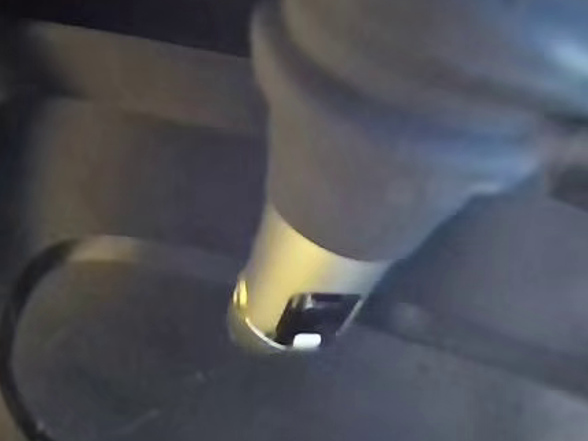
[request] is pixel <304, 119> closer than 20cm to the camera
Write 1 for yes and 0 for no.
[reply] 1
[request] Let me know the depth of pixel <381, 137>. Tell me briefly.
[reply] 7.5cm or so.
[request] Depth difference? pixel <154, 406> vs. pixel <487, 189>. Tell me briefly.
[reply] Roughly 10.6cm.
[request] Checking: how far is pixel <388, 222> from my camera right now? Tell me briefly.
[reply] 9.3cm from the camera.
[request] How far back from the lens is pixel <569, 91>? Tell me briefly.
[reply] Roughly 6.8cm from the viewpoint.
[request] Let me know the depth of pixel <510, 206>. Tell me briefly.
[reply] Somewhere near 17.1cm.
